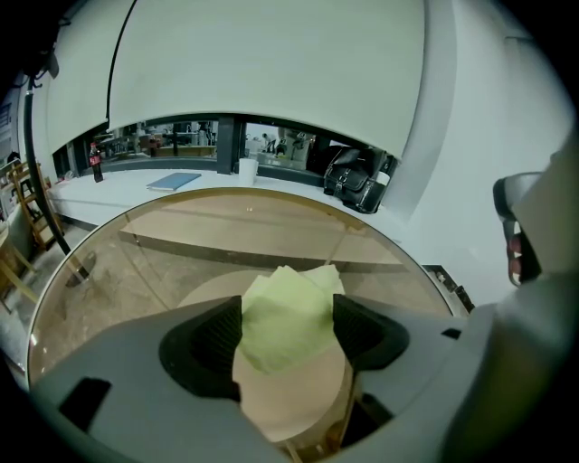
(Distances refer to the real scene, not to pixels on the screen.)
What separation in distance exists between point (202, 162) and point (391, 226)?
3.358 ft

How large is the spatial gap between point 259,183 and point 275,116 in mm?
299

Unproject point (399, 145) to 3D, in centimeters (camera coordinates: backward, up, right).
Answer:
(-52.9, 45.2, 58.0)

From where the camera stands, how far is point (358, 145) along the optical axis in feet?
2.062

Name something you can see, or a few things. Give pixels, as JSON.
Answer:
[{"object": "paper", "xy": [288, 313]}]

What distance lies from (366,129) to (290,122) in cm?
35.9

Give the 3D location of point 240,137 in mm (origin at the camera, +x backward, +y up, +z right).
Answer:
(-627, 507, -262)

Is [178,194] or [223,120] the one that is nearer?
[178,194]

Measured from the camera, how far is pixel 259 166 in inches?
27.40

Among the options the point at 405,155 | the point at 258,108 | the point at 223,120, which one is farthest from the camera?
the point at 405,155

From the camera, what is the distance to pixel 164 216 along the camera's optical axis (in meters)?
0.231

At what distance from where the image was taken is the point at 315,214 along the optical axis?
359 millimetres

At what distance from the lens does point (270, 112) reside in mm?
448

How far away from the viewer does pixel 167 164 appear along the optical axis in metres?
0.601

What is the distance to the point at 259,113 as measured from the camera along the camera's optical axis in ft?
1.468

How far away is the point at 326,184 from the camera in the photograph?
66.0cm

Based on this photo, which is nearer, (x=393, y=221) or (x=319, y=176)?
(x=393, y=221)

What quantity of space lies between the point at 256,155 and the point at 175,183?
0.597 metres
